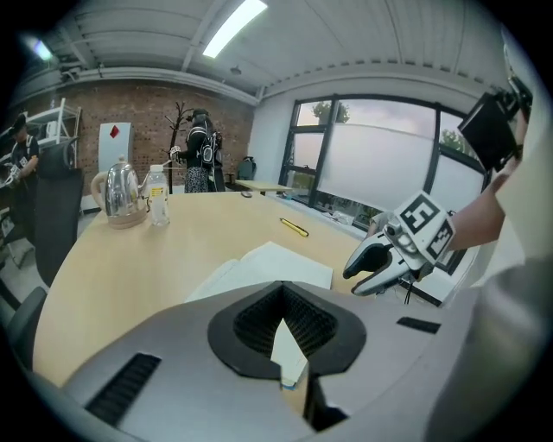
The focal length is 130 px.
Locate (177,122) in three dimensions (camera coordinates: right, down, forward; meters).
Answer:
(-1.357, -1.302, 1.231)

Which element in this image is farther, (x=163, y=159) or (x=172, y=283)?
(x=163, y=159)

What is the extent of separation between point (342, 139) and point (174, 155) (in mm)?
2465

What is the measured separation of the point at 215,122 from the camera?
2.382 metres

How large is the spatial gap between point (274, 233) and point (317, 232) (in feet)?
0.650

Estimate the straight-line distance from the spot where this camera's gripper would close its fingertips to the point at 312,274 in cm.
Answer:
22.0

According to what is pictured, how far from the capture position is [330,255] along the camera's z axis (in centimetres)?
40.8

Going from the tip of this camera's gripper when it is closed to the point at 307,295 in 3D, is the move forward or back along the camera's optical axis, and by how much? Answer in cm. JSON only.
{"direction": "back", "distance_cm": 3.0}

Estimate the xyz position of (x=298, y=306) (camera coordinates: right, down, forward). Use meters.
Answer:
(0.013, 0.061, 0.081)

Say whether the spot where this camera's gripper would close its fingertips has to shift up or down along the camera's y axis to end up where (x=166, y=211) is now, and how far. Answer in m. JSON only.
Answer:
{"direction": "up", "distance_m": 0.082}

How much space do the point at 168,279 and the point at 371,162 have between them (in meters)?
2.391

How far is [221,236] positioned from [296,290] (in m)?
0.353

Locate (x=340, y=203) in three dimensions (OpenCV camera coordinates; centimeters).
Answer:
(108.8, -29.0, 218.6)

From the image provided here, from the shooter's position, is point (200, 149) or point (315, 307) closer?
point (315, 307)

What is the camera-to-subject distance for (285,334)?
0.557ft

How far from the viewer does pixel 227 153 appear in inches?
114.37

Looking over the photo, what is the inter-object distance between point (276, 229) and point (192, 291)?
0.356 metres

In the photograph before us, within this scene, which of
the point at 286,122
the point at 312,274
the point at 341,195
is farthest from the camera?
the point at 286,122

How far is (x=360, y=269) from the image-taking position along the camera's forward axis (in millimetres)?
223

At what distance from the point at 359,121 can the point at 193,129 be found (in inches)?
93.03

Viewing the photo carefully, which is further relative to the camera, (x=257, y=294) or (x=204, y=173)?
(x=204, y=173)

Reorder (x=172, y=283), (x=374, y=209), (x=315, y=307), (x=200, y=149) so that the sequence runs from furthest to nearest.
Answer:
(x=374, y=209)
(x=200, y=149)
(x=172, y=283)
(x=315, y=307)

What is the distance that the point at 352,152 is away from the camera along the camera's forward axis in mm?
1837

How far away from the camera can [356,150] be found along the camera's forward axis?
1783 millimetres

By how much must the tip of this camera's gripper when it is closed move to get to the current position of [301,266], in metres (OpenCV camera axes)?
(0.047, 0.067, 0.212)

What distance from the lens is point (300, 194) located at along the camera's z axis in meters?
2.752

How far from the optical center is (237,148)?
9.884ft
